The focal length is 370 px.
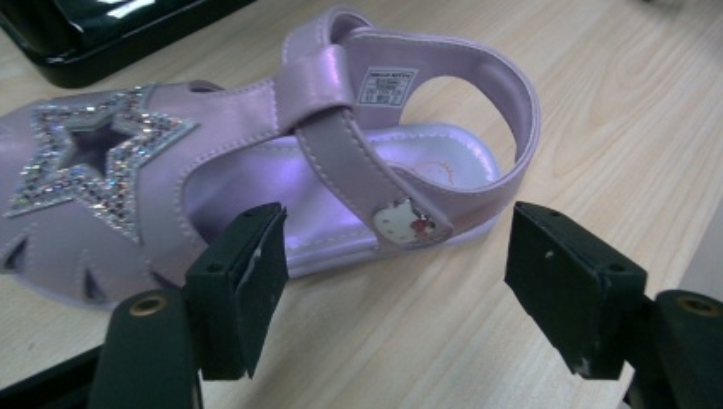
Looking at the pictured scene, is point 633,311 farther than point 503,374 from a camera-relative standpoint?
No

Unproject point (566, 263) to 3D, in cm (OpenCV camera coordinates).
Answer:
(4.2, 1.2, 7.5)

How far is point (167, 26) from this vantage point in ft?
0.529

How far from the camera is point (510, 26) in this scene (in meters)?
0.209

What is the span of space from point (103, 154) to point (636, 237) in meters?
0.210

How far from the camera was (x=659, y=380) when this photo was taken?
0.197 feet

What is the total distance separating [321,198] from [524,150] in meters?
0.065

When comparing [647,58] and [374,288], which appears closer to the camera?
[374,288]

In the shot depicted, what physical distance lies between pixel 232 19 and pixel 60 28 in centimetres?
6.9

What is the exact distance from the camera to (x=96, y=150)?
9.5cm

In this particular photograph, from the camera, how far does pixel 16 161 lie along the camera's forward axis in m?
0.094

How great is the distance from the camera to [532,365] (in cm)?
14.0

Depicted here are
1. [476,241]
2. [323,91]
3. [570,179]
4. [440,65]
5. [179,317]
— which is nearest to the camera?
[179,317]

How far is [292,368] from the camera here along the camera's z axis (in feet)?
0.416

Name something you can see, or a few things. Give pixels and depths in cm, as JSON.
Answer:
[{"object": "ankle strap", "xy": [341, 128], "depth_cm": 8.9}]

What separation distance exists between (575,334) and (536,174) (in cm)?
11.5

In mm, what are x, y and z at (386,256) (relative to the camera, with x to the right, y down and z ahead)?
(10, 20, 147)

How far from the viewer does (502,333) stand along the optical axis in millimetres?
143
